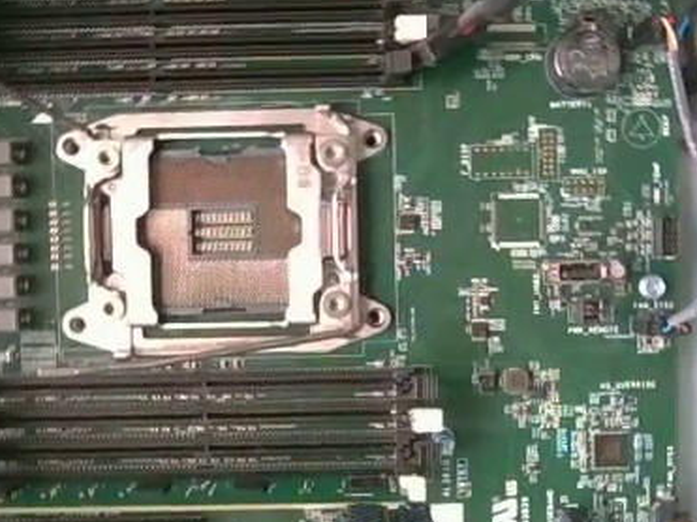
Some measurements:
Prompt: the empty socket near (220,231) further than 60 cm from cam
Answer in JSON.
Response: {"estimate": false}

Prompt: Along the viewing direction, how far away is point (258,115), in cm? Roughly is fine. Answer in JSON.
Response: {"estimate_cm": 23}

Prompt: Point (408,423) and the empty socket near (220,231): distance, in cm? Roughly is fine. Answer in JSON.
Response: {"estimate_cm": 8}

